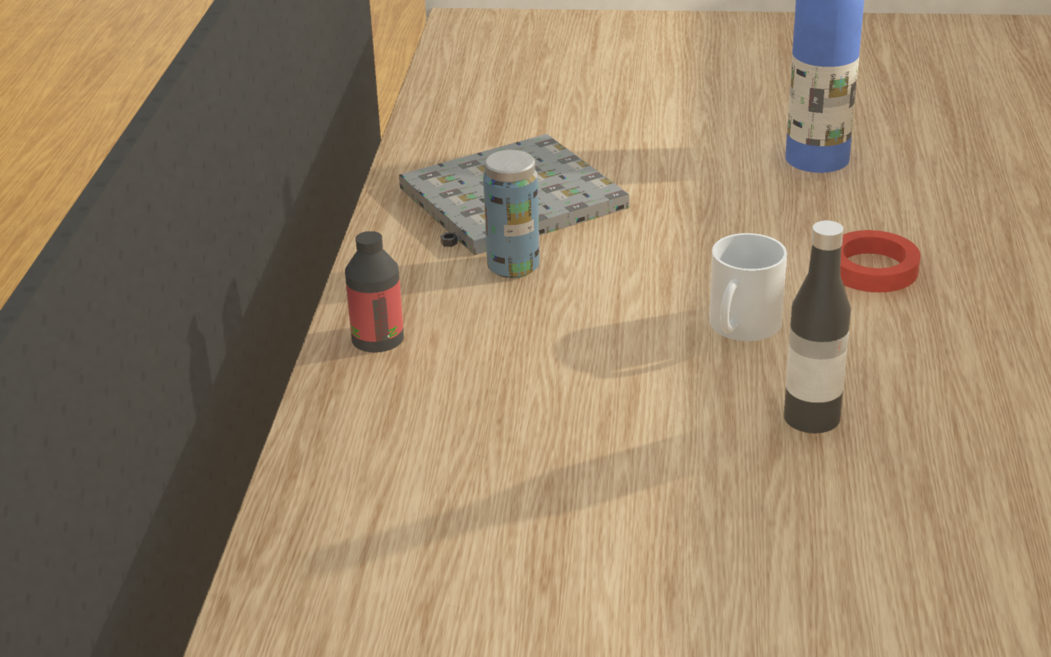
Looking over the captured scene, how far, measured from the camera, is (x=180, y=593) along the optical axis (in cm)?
180.4

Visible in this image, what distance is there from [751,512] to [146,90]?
314.8cm

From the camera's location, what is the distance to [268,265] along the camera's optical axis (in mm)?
2148

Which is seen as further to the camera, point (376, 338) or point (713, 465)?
point (376, 338)

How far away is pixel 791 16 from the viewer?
267.2 centimetres

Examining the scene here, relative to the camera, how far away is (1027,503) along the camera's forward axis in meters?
1.603

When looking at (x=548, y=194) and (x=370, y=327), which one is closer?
(x=370, y=327)

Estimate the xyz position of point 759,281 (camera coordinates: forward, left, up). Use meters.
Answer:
(1.818, -0.263, 0.053)

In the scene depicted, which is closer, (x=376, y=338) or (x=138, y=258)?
(x=138, y=258)

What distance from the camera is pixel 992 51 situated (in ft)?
8.309

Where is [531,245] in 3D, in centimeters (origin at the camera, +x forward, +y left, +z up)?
(197.2, -0.7, 10.0)

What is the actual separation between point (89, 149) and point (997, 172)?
2574 mm

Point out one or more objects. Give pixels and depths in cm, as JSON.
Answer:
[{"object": "bottle", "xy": [819, 337], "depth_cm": 164.4}]

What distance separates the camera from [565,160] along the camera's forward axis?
7.241 feet

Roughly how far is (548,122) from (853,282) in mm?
599

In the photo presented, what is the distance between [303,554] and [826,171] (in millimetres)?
991

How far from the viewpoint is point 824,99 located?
214.6cm

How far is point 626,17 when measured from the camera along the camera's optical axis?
2.687 m
